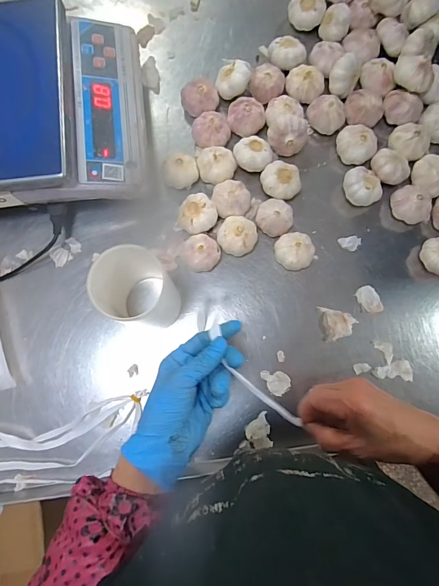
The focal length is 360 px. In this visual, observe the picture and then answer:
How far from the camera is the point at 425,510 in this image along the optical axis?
10.43 inches

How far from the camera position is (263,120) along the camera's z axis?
568 millimetres

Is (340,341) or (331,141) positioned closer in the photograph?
(340,341)

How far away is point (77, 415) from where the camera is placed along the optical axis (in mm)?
506

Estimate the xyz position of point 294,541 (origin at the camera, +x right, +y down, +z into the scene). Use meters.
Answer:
(0.042, 0.138, 0.200)

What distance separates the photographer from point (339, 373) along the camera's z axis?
520 mm

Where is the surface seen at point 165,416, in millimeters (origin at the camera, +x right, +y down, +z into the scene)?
(-50, 116, 337)

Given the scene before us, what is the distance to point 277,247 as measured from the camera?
52.5 cm

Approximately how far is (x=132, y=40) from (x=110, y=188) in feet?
0.846

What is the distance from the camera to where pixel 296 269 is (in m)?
0.523

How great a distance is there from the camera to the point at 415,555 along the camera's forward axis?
21.1 centimetres

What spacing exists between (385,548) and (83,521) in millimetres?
256

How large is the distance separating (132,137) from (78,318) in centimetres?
27.6

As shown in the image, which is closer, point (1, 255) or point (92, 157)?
point (92, 157)

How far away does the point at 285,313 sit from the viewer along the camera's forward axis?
0.532m

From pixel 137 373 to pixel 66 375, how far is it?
0.103 m

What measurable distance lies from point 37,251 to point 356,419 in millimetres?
492

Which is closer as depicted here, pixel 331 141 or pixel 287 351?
pixel 287 351

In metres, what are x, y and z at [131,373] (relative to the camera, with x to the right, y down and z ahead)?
(-0.126, 0.115, 0.511)

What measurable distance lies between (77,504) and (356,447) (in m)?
0.269

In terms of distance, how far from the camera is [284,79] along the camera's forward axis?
0.584 metres
